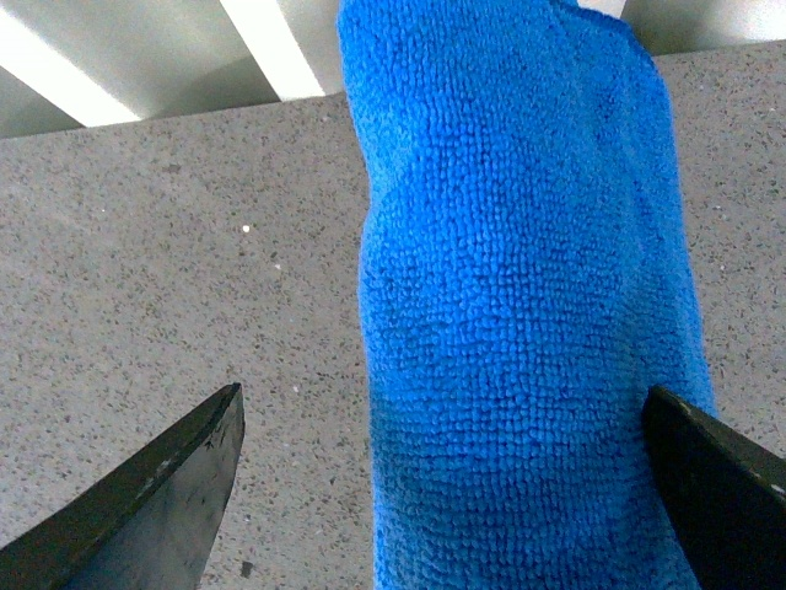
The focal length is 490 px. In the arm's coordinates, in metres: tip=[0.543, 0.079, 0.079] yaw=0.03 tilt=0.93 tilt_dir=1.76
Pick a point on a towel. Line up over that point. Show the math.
Towel: at (528, 294)
Spot straight below the gripper: (435, 405)
Error right in the picture ≈ 0.019 m
Error up in the picture ≈ 0.016 m
Picture right, in the arm's axes = (cos(yaw), sin(yaw)) = (cos(0.03), sin(0.03)) = (1.000, 0.030)
Picture up, in the arm's axes = (-sin(yaw), cos(yaw)) = (-0.030, 1.000)
Move = error right × picture right + error up × picture up = 0.019 × (1.000, 0.030) + 0.016 × (-0.030, 1.000) = (0.019, 0.017) m
Target = tip + move = (0.543, 0.079) + (0.019, 0.017) = (0.562, 0.096) m
Length of the move = √(0.019² + 0.017²) = 0.025 m
Lined up before the move (within 0.02 m)? 0.025 ≥ 0.02, so no
